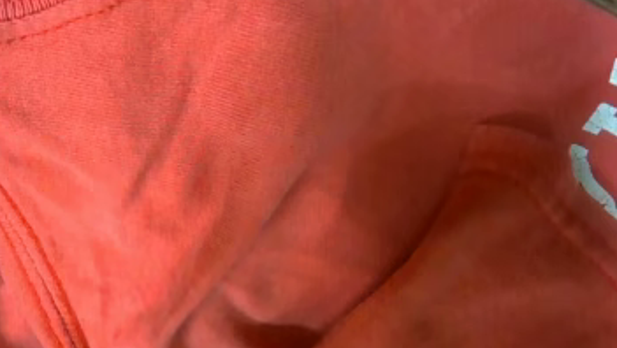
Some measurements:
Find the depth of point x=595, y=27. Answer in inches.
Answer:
Close to 6.0 in.
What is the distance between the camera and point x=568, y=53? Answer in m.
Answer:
0.154 m or so.
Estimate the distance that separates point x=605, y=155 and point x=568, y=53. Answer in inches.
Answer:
Roughly 1.2 in in a straight line.
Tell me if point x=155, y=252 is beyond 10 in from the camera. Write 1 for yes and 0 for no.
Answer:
0
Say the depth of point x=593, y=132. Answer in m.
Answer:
Roughly 0.163 m from the viewpoint.
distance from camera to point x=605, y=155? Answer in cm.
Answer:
Approximately 16.5 cm.
